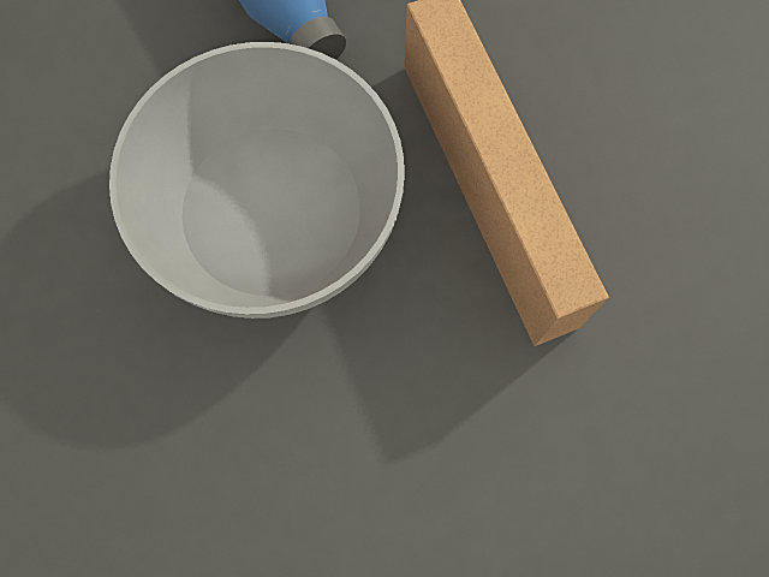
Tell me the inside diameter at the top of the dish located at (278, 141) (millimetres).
Roughly 139 millimetres.
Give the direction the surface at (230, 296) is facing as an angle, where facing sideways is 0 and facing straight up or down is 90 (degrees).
Roughly 32 deg.
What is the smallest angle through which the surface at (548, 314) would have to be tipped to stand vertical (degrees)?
Roughly 1 deg.
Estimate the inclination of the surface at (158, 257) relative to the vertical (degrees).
Roughly 20 deg.
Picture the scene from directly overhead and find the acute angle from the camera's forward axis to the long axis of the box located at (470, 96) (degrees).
Roughly 22 deg.
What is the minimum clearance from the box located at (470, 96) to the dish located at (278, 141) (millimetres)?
Roughly 31 millimetres.
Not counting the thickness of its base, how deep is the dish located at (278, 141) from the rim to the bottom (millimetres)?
Roughly 52 millimetres.
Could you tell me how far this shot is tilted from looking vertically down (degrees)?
Roughly 16 deg.
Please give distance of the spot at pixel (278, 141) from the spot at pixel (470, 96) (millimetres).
Roughly 118 millimetres.
